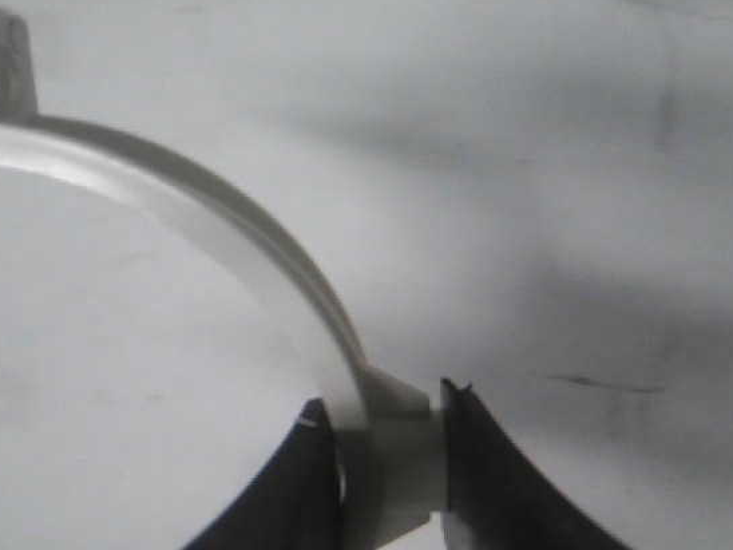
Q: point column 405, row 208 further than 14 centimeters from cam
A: yes
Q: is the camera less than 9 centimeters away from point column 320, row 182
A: no
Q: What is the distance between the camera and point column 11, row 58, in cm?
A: 10.2
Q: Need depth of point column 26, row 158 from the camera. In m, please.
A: 0.092
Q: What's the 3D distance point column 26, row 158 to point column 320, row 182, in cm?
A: 12.8
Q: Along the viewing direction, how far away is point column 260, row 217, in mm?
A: 105
